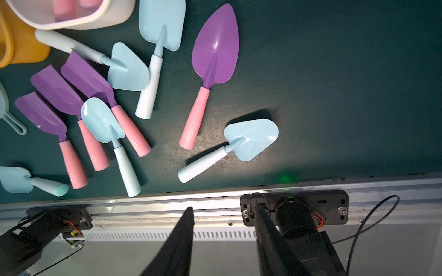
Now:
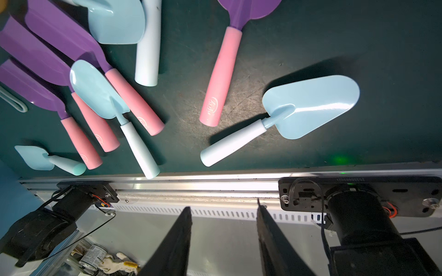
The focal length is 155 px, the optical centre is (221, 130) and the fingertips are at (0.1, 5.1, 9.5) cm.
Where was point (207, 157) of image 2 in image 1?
[183, 175]
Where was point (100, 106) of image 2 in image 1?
[100, 132]
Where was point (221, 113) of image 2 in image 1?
[195, 140]
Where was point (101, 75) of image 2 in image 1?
[108, 109]
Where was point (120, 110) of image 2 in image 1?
[116, 136]
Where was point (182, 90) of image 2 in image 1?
[168, 123]
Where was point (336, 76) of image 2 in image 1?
[264, 120]
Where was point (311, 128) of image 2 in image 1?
[256, 153]
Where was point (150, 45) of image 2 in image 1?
[150, 92]
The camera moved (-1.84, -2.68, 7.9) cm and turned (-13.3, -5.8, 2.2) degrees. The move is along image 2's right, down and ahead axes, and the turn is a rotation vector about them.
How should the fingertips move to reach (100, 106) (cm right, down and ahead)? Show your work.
Match in image 1: (100, 132)
Lens distortion: small
Corrected for the turn = (100, 132) rotated by (13.3, 5.8, -2.2) degrees = (121, 101)
Disparity in x = 121 - 100 = 21 px
Pixels from centre = 121 - 221 = -100 px
Depth = (focal length * move right - pixels from centre * move ahead) / disparity = (155 * (-1.84) - (-100) * 7.9) / 21 = (-285.2 - (-790)) / 21 = 504.8 / 21 = 24.0 cm
Right of the camera ~ -18.6 cm
Down from the camera ~ -3.4 cm
From the fingertips = (right, down, depth) - fingertips = (-18.6, -3.4, 24.0) - (0.1, 5.1, 9.5) = (-18.7, -8.5, 14.5) cm
If I closed now, would that point be between the fingertips? no
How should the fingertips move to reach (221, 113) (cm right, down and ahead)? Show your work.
Match in image 1: (195, 140)
Lens distortion: small
Corrected for the turn = (195, 140) rotated by (13.3, 5.8, -2.2) degrees = (210, 105)
Disparity in x = 210 - 221 = -11 px
Pixels from centre = 210 - 221 = -11 px
Depth = (focal length * move right - pixels from centre * move ahead) / disparity = (155 * (-1.84) - (-11) * 7.9) / (-11) = (-285.2 - (-86.9)) / (-11) = -198.3 / (-11) = 18.0 cm
Right of the camera ~ 0.1 cm
Down from the camera ~ -1.8 cm
From the fingertips = (right, down, depth) - fingertips = (0.1, -1.8, 18.0) - (0.1, 5.1, 9.5) = (0.0, -6.9, 8.5) cm
If I closed now, would that point be between the fingertips? no
